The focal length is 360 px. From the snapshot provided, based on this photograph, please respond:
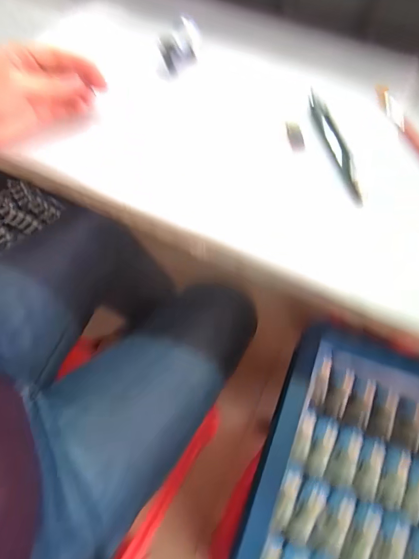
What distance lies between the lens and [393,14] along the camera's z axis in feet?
1.140

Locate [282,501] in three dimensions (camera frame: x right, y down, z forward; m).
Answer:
(0.082, 0.239, 0.413)

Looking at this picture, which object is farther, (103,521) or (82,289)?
(82,289)

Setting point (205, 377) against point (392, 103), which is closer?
point (392, 103)

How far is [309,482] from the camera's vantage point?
1.419 feet

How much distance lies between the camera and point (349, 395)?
0.453 m

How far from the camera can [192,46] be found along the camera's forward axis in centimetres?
37.3

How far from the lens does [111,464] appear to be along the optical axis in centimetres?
40.7

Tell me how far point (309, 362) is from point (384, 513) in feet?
0.591

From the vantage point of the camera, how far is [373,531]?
15.61 inches

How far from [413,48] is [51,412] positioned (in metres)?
0.575

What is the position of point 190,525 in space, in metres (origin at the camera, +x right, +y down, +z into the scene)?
(-0.039, 0.567, 0.911)

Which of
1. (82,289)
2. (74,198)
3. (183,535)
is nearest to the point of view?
(74,198)

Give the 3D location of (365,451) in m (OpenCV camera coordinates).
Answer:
(0.183, 0.196, 0.425)

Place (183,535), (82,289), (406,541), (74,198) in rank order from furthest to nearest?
(183,535) > (82,289) > (406,541) > (74,198)

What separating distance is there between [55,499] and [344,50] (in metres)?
0.573

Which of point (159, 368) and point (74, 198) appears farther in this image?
point (159, 368)

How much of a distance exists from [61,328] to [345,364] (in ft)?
1.259

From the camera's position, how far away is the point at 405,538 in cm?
39.2

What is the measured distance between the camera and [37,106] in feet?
1.068

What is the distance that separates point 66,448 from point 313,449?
269 millimetres

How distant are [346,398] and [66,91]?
45.8 cm

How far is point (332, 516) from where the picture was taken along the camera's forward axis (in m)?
0.407
